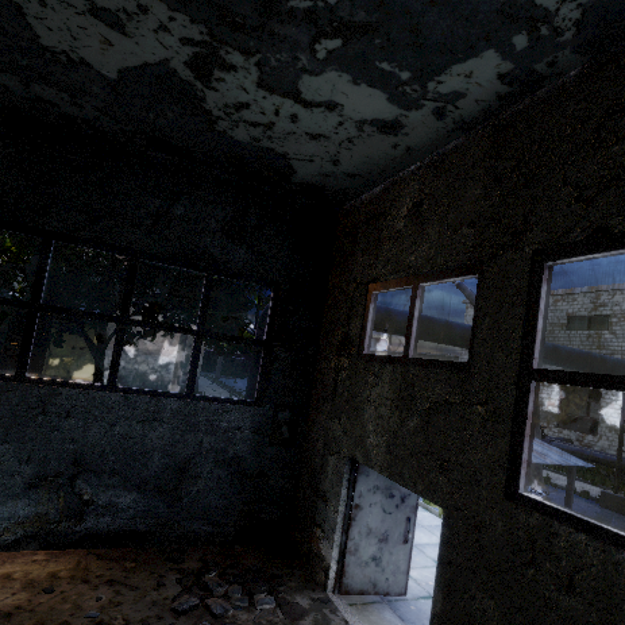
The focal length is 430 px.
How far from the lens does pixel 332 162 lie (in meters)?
7.19

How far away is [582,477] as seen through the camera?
20289 mm

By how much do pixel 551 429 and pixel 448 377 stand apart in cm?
2898

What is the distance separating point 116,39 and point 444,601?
7.23m

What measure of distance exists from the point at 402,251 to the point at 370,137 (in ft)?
5.61

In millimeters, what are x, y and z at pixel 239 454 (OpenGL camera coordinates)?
(-1374, -2705, -8143)

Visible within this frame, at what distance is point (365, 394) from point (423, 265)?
2.25 metres

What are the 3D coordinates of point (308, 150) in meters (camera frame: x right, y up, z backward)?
(-0.05, 2.54, -6.91)

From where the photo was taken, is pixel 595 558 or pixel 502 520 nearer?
pixel 595 558

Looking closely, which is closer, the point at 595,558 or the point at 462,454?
the point at 595,558

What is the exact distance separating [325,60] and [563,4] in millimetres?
2271

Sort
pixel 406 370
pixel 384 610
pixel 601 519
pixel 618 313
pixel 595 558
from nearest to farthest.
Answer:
pixel 595 558 < pixel 406 370 < pixel 384 610 < pixel 601 519 < pixel 618 313

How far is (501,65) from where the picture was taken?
447cm

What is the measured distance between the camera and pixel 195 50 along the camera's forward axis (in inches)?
198

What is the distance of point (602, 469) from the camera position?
24.5 meters

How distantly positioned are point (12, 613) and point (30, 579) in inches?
31.4

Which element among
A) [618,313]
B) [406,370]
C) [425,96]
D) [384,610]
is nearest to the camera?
[425,96]

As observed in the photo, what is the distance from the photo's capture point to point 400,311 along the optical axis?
10.8 meters

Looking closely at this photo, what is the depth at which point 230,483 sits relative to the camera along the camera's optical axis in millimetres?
8048

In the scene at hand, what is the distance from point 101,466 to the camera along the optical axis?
7.25 meters

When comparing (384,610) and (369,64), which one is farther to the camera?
(384,610)

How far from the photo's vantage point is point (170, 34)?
4.83m

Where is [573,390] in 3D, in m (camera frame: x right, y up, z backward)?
(26.88, -8.11, -43.70)
